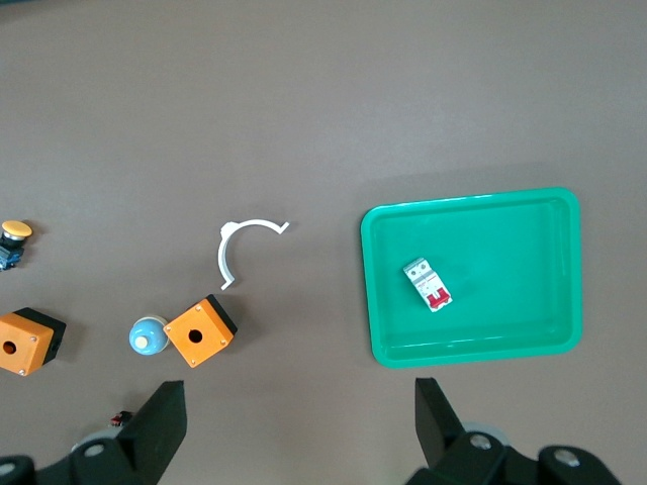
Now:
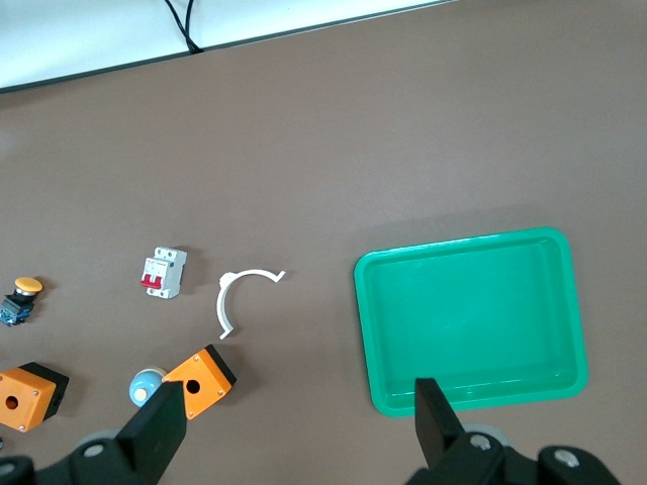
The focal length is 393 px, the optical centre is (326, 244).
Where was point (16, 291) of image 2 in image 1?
[4, 235]
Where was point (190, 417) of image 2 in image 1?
[193, 366]
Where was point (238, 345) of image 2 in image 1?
[239, 295]
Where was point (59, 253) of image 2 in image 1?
[48, 195]
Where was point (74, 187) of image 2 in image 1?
[60, 124]
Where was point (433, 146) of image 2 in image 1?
[449, 95]
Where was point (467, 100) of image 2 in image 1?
[490, 46]
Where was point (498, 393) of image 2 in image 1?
[495, 347]
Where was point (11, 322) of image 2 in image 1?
[1, 267]
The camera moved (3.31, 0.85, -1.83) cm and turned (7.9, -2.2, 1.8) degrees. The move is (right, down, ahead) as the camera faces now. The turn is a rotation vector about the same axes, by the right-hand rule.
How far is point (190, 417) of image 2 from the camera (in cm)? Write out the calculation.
In image 1: (193, 366)
Lens distortion: small
Without the rotation = (193, 366) rotated by (-7.9, 2.2, -1.8) degrees = (208, 431)
Disparity in x = 208 − 190 = 18 px
Pixels from centre = 208 − 326 = -118 px
Depth = (focal length × move right − pixels from centre × move ahead) ÷ disparity = (393 × 3.31 − (-118) × (-1.83)) ÷ 18 = (1300.83 − 215.94) ÷ 18 = 1084.89 ÷ 18 = 60.3 cm
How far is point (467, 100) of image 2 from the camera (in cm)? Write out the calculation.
In image 1: (490, 46)
Lens distortion: small
Without the rotation = (490, 46) rotated by (-7.9, 2.2, -1.8) degrees = (493, 102)
Disparity in x = 493 − 467 = 26 px
Pixels from centre = 493 − 326 = 167 px
Depth = (focal length × move right − pixels from centre × move ahead) ÷ disparity = (393 × 3.31 − 167 × (-1.83)) ÷ 26 = (1300.83 − (-305.61)) ÷ 26 = 1606.44 ÷ 26 = 61.8 cm
